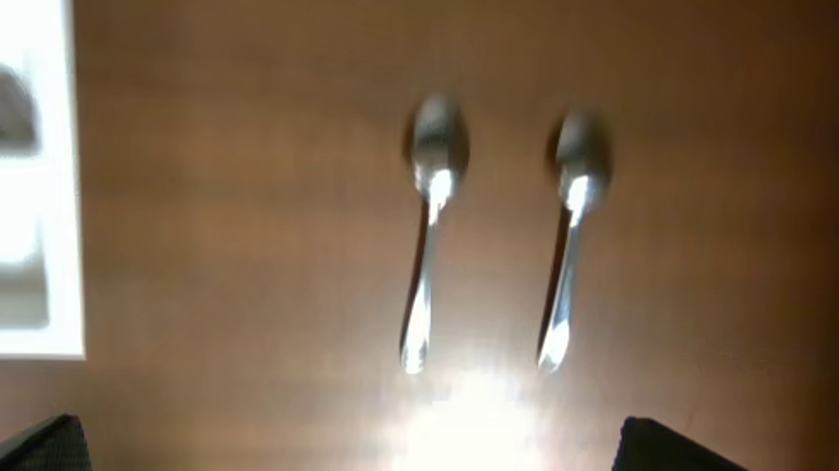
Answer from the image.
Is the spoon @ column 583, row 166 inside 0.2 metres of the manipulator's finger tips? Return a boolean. False
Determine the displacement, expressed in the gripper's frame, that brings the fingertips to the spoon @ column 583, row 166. Right: 0.167 metres, then down: 0.043 metres, then forward: 0.309 metres
